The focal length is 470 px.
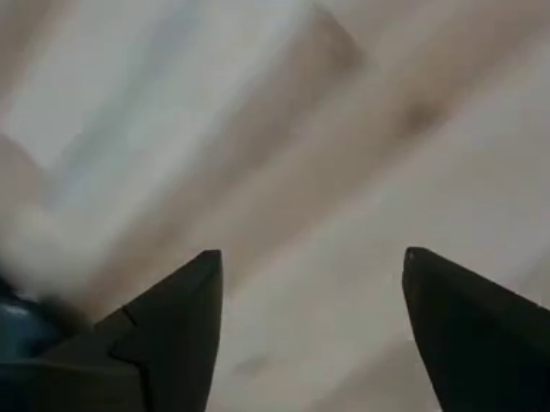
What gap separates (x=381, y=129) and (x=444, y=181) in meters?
0.04

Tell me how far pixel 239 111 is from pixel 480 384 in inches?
7.39

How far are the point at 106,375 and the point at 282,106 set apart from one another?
0.643 ft

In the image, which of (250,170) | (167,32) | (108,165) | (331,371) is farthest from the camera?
(331,371)

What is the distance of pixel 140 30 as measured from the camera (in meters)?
0.23

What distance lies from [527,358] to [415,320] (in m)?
0.04

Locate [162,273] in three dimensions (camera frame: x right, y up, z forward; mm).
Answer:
(-72, -43, 301)

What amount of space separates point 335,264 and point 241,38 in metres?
0.13

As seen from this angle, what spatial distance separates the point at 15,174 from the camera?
292 mm

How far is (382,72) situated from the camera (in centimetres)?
21.4

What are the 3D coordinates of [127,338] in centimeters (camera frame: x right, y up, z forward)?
(-2.1, -1.8, 6.5)

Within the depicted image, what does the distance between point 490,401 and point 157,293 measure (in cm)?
5.7

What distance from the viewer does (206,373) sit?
9.0 centimetres

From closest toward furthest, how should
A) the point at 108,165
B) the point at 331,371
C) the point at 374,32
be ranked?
the point at 374,32, the point at 108,165, the point at 331,371

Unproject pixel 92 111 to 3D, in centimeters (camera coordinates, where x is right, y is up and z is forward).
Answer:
(-10.3, 5.3, 25.8)

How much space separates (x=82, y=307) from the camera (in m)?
0.33

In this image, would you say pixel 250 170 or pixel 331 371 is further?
pixel 331 371

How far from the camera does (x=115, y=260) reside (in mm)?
305

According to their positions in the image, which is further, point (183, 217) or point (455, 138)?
point (183, 217)

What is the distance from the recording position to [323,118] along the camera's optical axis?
0.755ft

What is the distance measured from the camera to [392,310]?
0.27m

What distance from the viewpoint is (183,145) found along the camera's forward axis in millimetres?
255

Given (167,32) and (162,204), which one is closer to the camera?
(167,32)
